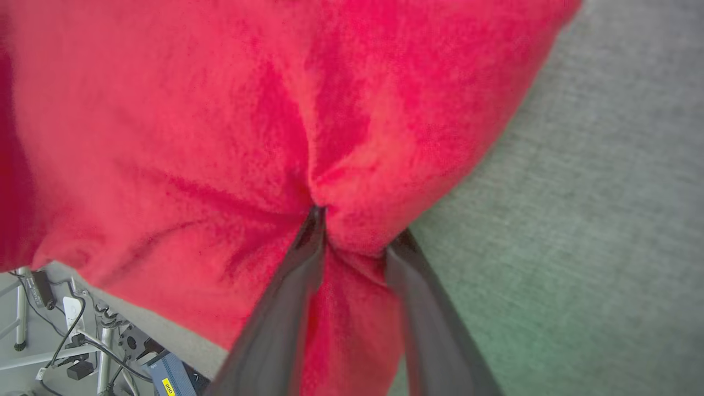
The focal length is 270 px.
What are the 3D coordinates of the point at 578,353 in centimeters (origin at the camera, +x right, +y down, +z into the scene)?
(6.2, 4.3, 6.9)

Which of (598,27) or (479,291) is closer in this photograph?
(598,27)

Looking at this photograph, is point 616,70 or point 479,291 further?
point 479,291

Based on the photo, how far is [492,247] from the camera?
7.2cm

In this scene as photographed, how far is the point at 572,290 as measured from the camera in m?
0.07

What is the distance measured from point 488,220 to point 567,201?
1.8 centimetres

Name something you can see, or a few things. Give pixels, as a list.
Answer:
- floor [45, 339]

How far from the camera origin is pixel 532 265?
0.07m

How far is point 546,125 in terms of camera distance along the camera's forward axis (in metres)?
0.06

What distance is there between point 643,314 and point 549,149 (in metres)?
0.05

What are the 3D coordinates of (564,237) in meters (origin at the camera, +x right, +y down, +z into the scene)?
(0.052, 0.010, 0.064)

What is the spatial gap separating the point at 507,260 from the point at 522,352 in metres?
0.03

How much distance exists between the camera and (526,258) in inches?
2.68

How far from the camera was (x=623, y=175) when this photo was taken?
0.188ft

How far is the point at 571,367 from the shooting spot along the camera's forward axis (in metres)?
0.07

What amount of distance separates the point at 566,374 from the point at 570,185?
0.179 ft

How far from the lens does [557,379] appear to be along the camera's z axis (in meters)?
0.07
